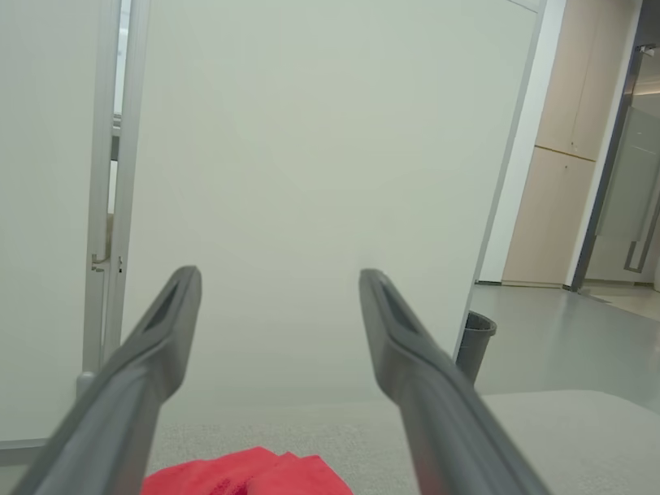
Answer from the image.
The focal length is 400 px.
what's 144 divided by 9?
It's 16
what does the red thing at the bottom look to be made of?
It looks like soft fabric.
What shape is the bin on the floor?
It's round and looks like it tapers toward the bottom.
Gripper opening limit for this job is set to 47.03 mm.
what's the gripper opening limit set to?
The gripper opening limit is 47.03 mm.
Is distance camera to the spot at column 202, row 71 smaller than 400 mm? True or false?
False.
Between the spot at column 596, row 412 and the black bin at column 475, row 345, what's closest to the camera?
The spot at column 596, row 412.
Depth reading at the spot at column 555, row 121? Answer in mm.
3611 mm.
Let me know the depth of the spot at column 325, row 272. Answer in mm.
1024 mm.
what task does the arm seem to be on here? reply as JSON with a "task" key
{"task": "likely picking up or handling a red cloth-like item"}
